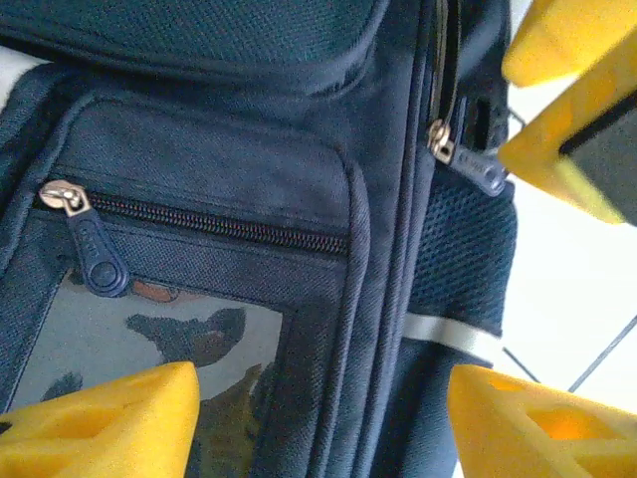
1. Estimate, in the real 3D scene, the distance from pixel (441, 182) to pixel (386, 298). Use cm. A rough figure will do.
I'd say 6 centimeters.
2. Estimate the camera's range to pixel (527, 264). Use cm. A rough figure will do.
Maybe 21 centimeters.
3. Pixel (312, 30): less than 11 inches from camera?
Yes
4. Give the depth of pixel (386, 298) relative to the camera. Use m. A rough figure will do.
Close to 0.14 meters.
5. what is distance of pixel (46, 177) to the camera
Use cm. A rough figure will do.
Estimated at 14 centimeters.
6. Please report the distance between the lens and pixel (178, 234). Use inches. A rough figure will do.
I'd estimate 5 inches.
